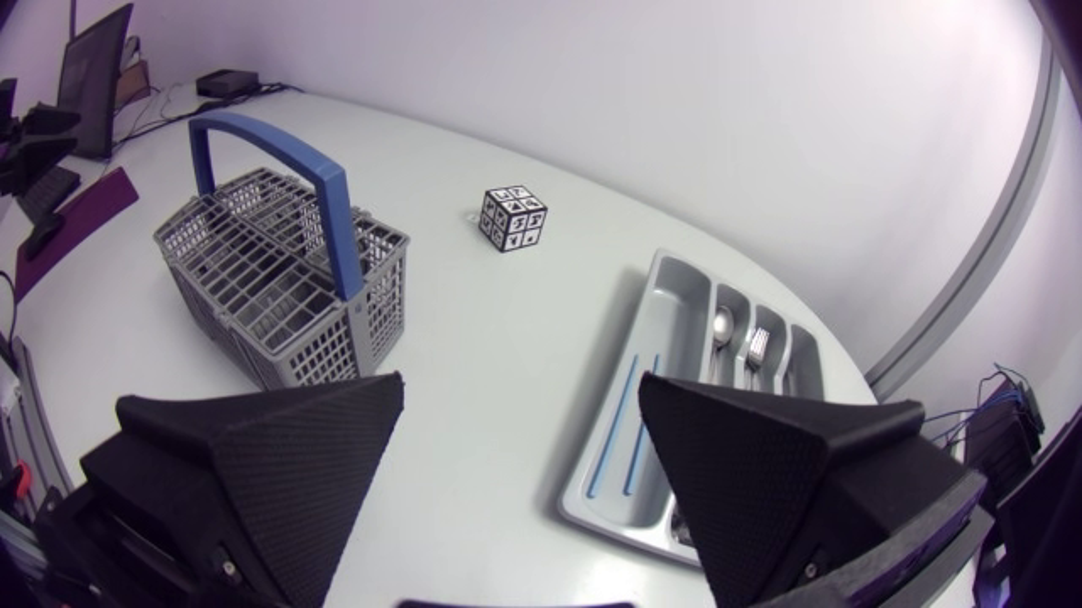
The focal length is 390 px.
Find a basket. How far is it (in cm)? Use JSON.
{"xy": [288, 262], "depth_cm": 24.8}
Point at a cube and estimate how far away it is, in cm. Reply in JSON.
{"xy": [513, 210], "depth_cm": 46.7}
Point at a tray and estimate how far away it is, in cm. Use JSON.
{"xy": [617, 500], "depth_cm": 28.8}
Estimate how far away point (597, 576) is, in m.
0.23
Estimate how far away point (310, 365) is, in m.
0.23
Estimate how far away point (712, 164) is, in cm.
62.2
